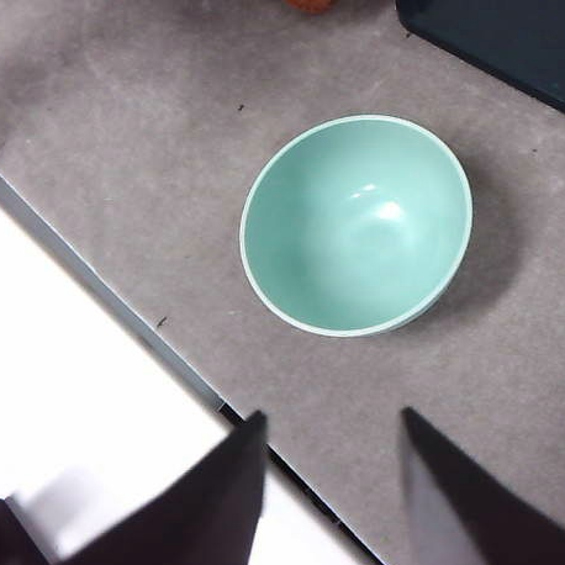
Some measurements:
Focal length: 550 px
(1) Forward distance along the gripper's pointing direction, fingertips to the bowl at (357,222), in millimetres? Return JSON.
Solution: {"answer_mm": 225}
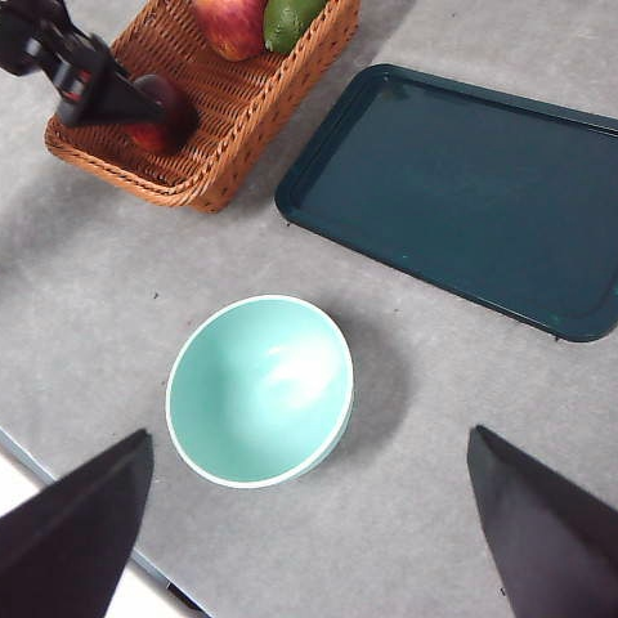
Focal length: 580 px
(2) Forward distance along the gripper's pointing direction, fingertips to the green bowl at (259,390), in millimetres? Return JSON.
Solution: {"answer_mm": 252}
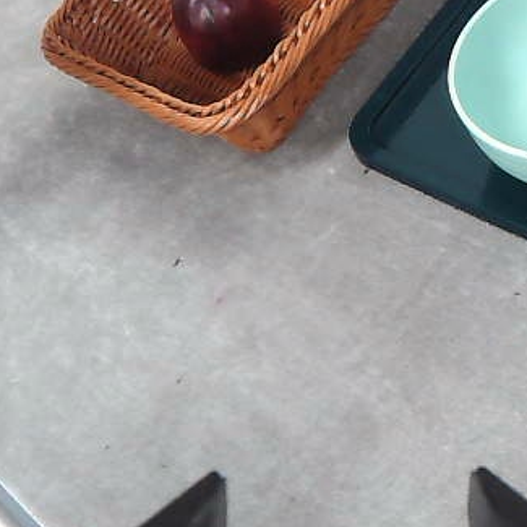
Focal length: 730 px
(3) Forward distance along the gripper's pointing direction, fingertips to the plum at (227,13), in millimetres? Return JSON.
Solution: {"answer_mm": 374}
